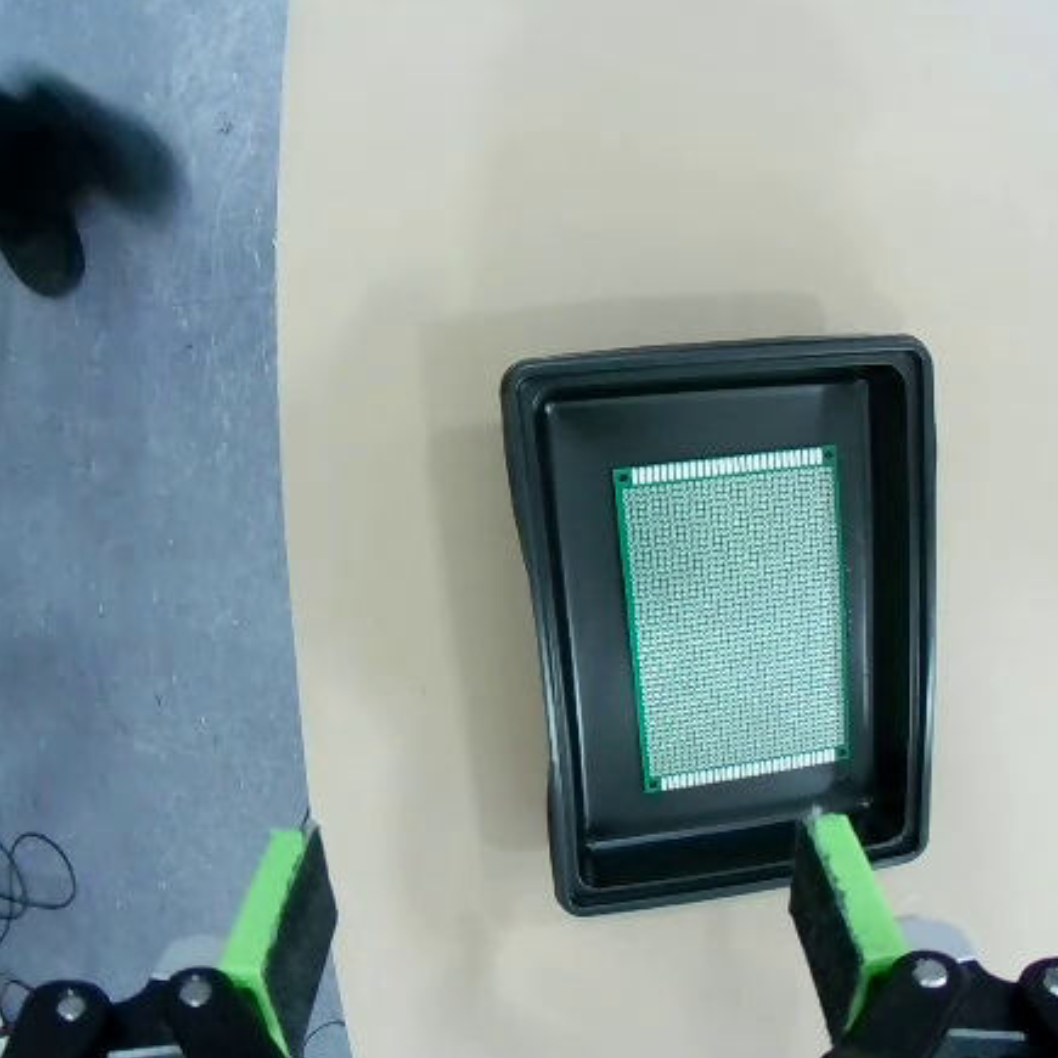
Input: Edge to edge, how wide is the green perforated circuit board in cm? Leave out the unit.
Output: 8.1
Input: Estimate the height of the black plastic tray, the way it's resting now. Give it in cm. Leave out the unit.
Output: 3.5
